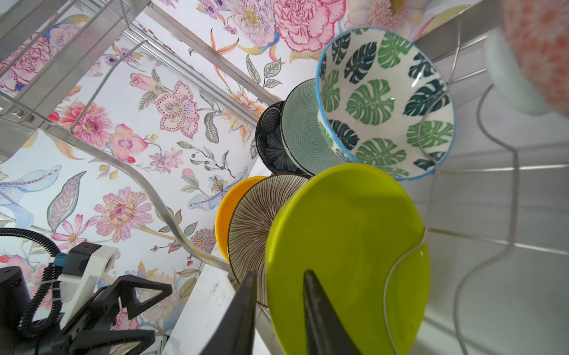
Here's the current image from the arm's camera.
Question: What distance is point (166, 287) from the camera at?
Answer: 34.8 cm.

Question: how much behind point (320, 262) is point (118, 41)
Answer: 47.1 cm.

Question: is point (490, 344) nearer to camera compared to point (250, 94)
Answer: Yes.

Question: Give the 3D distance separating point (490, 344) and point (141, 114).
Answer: 79.6 cm.

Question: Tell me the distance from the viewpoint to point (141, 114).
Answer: 62.9 cm.

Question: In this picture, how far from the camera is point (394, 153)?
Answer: 18.4 cm.

